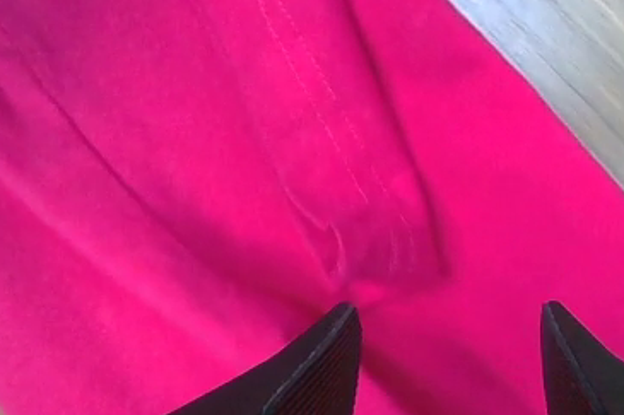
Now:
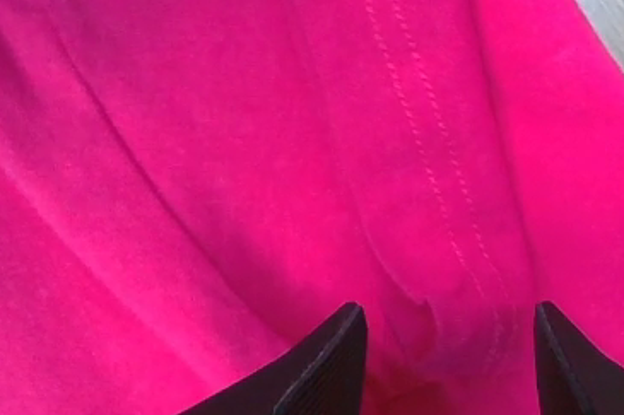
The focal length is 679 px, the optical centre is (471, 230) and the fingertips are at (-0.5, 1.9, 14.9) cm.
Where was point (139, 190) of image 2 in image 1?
[106, 180]
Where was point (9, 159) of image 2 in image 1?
[3, 170]
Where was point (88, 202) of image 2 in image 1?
[67, 194]
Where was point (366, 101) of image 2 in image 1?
[271, 82]
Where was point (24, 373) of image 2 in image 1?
[35, 343]
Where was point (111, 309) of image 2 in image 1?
[98, 281]
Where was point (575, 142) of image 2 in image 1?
[445, 89]
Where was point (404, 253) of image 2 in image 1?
[315, 197]
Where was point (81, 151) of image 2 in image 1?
[58, 156]
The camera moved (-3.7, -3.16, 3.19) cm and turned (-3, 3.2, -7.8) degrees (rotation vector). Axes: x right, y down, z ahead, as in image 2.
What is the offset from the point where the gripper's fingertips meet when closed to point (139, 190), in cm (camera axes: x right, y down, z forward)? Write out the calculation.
In image 1: (106, 180)
Lens distortion: small
With the camera's turn undone = (106, 180) rotated by (3, -3.2, 7.8) degrees = (66, 88)
Parallax in y = 88 − 190 = -102 px
Pixels from centre = 88 − 230 = -142 px
Depth = (focal length × move down − pixels from centre × move ahead) ÷ parallax = (679 × (-3.16) − (-142) × 3.19) ÷ (-102) = (-2145.64 − (-452.98)) ÷ (-102) = -1692.66 ÷ (-102) = 16.6 cm
Right of the camera = (x − centre x) × depth ÷ focal length = (139 − 471) × 16.6 ÷ 679 = -8.1 cm
Down from the camera = (y − centre y) × depth ÷ focal length = (190 − 230) × 16.6 ÷ 679 = -1.0 cm
From the fingertips = (right, down, depth) − fingertips = (-8.1, -1.0, 16.6) − (-0.5, 1.9, 14.9) = (-7.6, -2.9, 1.7) cm
Would closing now pinch that exact spot? no
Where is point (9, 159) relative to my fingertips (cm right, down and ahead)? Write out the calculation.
In image 1: (3, 170)
Lens distortion: small
With the camera's turn undone = (3, 170) rotated by (3, -3.2, 7.8) degrees = (-44, 62)
Parallax in y = 62 − 159 = -97 px
Pixels from centre = 62 − 230 = -168 px
Depth = (focal length × move down − pixels from centre × move ahead) ÷ parallax = (679 × (-3.16) − (-168) × 3.19) ÷ (-97) = (-2145.64 − (-535.92)) ÷ (-97) = -1609.72 ÷ (-97) = 16.6 cm
Right of the camera ≈ -11.5 cm
Down from the camera ≈ -1.8 cm
From the fingertips = (right, down, depth) − fingertips = (-11.5, -1.8, 16.6) − (-0.5, 1.9, 14.9) = (-11.0, -3.7, 1.7) cm
Would closing now pinch that exact spot? no
